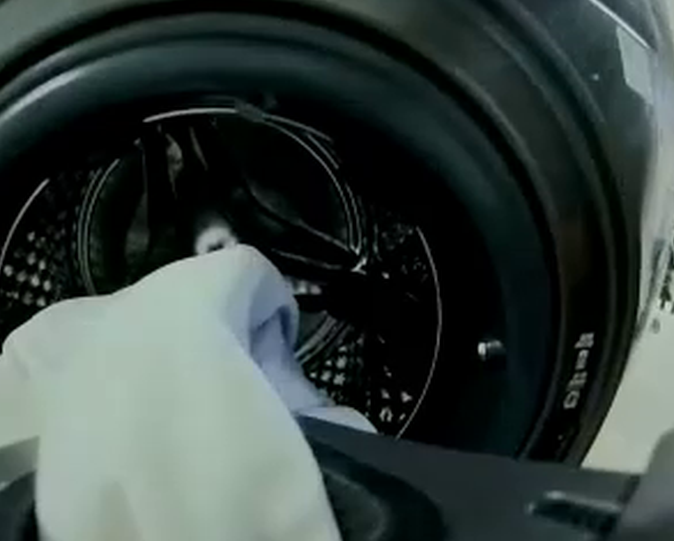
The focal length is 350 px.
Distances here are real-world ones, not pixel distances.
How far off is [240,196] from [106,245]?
25.3 centimetres

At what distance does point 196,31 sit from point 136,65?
2.7cm

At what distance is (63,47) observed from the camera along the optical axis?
0.282ft

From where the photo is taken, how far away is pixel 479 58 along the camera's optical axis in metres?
0.14

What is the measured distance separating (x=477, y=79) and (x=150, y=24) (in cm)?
13.3

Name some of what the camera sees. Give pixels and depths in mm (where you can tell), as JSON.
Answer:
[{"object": "white garment", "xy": [157, 417]}, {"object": "machine", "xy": [249, 58], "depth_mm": 115}]

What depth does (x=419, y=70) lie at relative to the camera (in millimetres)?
135

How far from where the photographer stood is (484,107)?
0.15 m

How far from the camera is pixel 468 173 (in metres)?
0.16

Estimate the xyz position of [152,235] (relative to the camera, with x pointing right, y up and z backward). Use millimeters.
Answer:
(-304, 56, -527)

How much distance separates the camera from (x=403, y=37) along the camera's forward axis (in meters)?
0.13

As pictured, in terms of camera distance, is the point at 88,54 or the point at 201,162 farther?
the point at 201,162

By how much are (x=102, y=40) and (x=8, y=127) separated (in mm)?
55

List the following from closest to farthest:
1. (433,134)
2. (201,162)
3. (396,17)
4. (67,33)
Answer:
(67,33) < (396,17) < (433,134) < (201,162)

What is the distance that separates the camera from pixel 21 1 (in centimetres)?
7.0

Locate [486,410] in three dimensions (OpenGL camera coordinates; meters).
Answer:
(0.095, -0.084, -0.220)

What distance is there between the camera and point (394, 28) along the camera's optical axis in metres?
0.13

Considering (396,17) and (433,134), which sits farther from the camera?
(433,134)
